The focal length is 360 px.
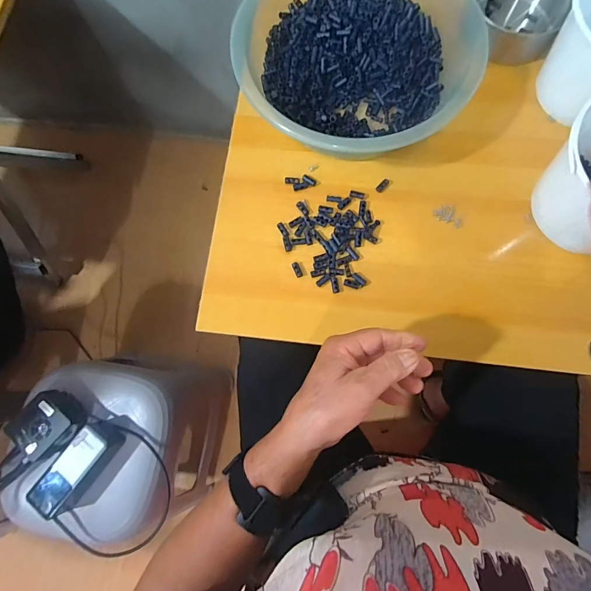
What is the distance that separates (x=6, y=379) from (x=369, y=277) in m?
0.850

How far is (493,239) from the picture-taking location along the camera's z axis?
1.384 feet

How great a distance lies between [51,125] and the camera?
3.543ft

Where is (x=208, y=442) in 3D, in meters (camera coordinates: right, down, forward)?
(-0.178, 0.302, 0.764)

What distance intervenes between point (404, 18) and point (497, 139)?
0.188m

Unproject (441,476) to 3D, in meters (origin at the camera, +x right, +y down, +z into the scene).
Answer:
(0.135, 0.166, 0.332)

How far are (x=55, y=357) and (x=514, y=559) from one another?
1024 millimetres

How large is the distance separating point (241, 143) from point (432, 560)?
1.499ft

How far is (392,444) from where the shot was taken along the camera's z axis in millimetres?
797

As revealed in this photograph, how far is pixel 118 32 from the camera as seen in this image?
2.368 feet

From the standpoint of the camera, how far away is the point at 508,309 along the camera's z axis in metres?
0.404

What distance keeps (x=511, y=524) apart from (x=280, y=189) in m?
0.393

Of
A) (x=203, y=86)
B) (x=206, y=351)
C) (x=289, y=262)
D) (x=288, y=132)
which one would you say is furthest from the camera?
(x=206, y=351)

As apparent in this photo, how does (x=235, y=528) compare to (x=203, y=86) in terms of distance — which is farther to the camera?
(x=203, y=86)

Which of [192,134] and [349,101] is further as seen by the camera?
[192,134]

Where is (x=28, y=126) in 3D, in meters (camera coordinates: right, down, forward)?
(-0.766, -0.488, 1.048)

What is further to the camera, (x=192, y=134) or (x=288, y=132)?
(x=192, y=134)

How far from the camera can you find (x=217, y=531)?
28.5 centimetres

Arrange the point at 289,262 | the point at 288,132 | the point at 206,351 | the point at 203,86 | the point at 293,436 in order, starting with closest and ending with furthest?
the point at 293,436 → the point at 288,132 → the point at 289,262 → the point at 203,86 → the point at 206,351

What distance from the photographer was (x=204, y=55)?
0.727 m

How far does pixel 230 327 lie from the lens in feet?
1.357

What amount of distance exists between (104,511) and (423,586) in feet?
1.733

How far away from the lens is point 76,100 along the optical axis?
41.69 inches
